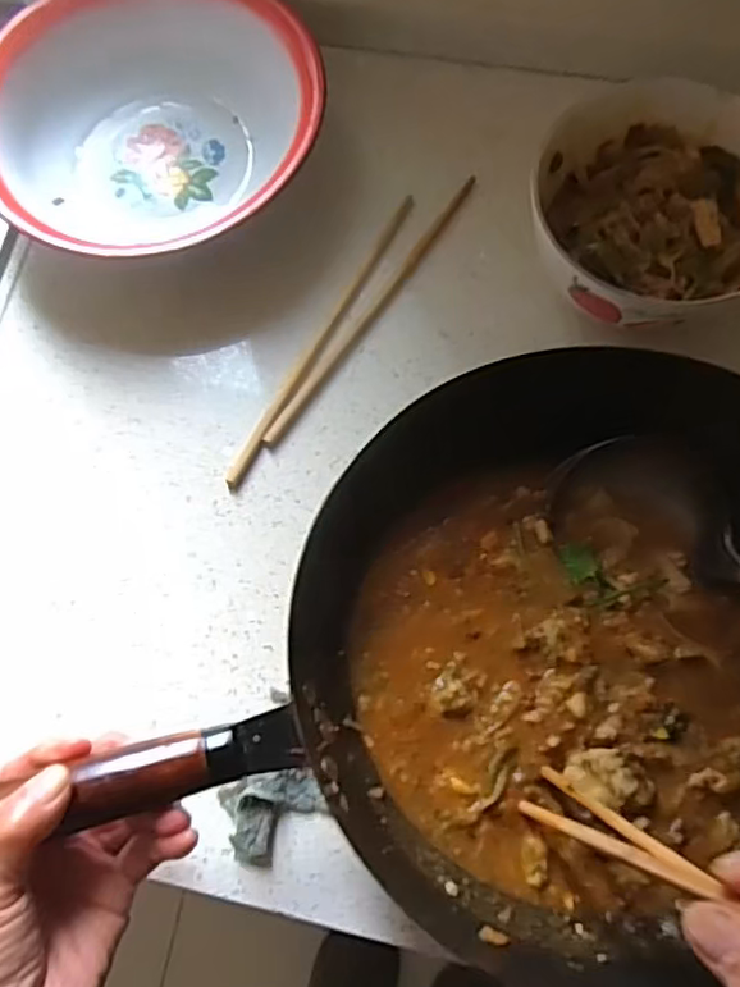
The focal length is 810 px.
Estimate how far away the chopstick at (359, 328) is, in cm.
53.0
